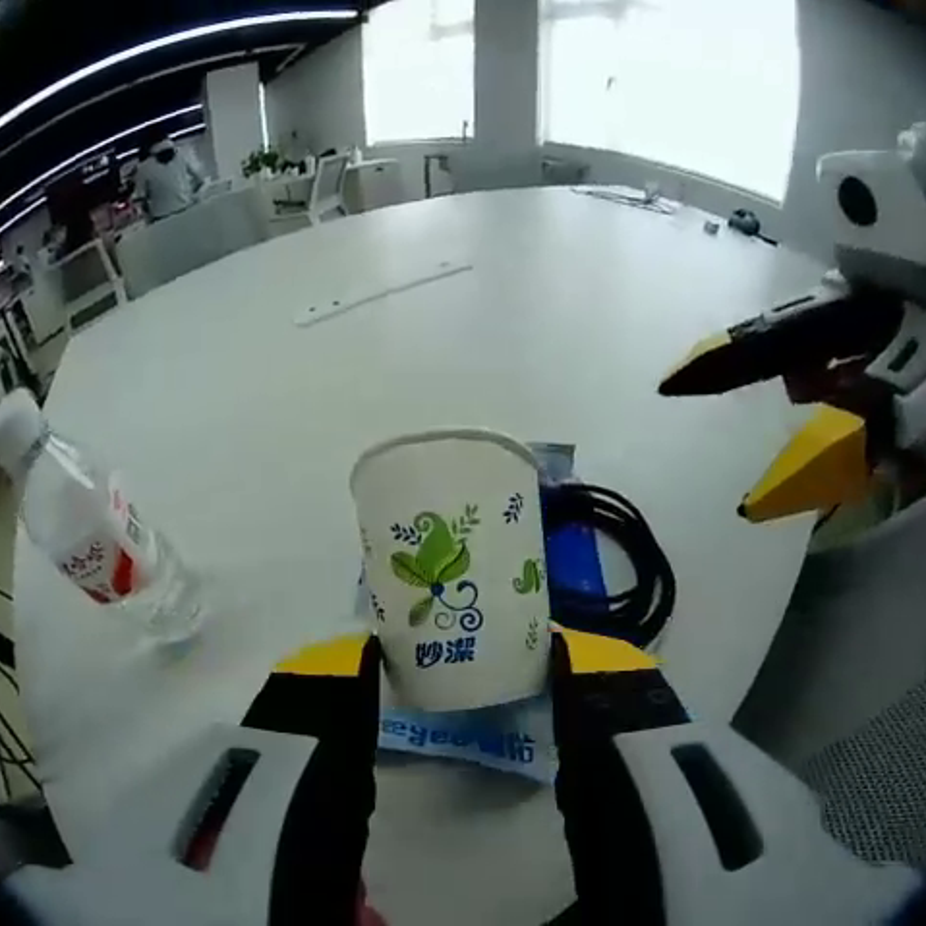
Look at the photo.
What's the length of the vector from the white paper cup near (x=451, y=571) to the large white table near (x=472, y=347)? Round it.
0.35 m

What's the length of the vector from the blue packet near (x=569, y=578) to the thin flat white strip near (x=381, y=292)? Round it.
0.46 m

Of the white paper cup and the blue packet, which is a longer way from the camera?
the blue packet

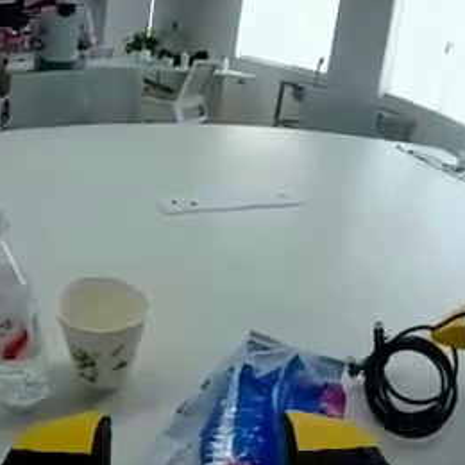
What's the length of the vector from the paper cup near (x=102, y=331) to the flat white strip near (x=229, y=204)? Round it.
0.45 m

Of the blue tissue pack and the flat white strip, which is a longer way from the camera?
the flat white strip

